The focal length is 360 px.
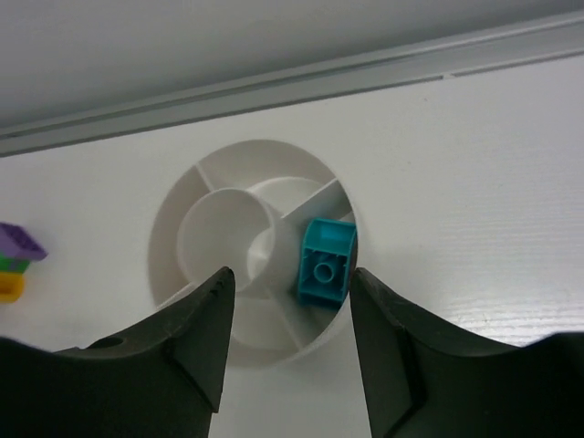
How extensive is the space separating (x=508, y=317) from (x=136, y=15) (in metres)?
0.41

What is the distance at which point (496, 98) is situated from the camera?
11.38 inches

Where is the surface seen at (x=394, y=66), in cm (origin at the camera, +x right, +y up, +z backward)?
(9.4, 14.9, -34.2)

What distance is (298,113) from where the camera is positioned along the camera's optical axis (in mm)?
343

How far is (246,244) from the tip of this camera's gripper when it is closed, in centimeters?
11.4

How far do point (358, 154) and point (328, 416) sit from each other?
21.3cm

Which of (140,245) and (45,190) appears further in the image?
(45,190)

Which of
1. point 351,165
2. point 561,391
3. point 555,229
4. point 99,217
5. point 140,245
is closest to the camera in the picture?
point 561,391

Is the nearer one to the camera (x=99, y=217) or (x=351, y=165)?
(x=351, y=165)

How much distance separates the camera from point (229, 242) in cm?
24.2

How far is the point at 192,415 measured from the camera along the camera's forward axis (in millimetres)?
85

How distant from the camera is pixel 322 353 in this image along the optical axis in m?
0.28

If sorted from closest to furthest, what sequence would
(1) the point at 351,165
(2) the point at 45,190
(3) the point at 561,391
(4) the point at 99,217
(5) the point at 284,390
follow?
(3) the point at 561,391
(5) the point at 284,390
(1) the point at 351,165
(4) the point at 99,217
(2) the point at 45,190

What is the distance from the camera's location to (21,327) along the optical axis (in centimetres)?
38.8

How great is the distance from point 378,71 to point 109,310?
1.163ft

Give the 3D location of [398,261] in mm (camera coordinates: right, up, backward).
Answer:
(80, -31, -282)

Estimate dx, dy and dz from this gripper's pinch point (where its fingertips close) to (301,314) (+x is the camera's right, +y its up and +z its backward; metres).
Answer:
(0.005, -0.038, -0.088)

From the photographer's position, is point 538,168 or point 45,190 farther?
point 45,190

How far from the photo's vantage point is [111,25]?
349 millimetres

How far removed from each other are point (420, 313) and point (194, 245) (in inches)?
6.13

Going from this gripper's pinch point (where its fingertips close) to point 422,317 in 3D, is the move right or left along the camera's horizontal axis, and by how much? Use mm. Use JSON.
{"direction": "right", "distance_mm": 35}

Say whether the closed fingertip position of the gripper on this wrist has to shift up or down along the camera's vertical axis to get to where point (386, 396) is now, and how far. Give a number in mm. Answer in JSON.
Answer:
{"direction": "down", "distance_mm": 22}

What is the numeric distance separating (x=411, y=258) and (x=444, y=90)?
148mm

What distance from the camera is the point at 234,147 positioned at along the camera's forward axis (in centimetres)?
24.5

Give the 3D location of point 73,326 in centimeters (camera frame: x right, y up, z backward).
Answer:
(-23.0, -10.8, -36.6)

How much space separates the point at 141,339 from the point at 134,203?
33.7cm

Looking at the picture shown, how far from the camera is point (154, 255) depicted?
0.25 m
